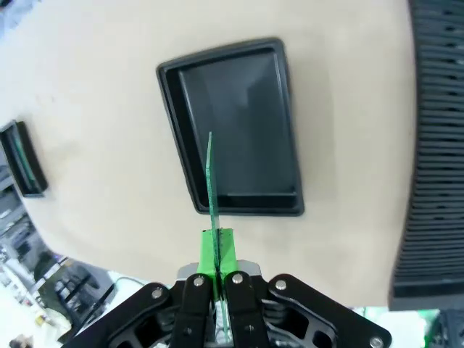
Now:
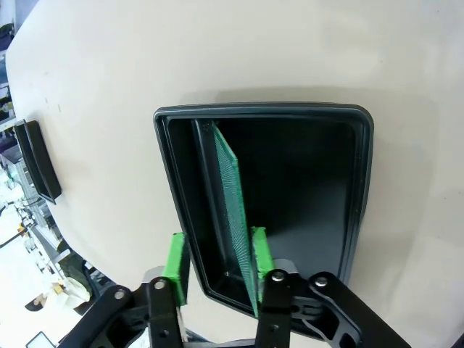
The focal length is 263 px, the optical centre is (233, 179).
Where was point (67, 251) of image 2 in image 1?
[42, 280]
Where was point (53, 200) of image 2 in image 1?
[40, 194]
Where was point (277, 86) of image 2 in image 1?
[230, 43]
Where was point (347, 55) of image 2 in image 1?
[267, 19]
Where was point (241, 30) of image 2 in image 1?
[206, 15]
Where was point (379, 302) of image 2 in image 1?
[328, 180]
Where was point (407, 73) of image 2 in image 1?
[301, 22]
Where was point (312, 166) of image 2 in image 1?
[257, 85]
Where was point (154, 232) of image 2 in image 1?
[146, 182]
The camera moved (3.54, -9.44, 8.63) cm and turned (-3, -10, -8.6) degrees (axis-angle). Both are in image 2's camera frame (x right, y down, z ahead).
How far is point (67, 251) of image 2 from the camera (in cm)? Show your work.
Match in image 1: (42, 280)
Lens distortion: too large to triangulate
Depth ≈ 202.3 cm
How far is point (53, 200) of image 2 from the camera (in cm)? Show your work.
Match in image 1: (40, 194)
Lens distortion: too large to triangulate
Depth ≈ 44.2 cm
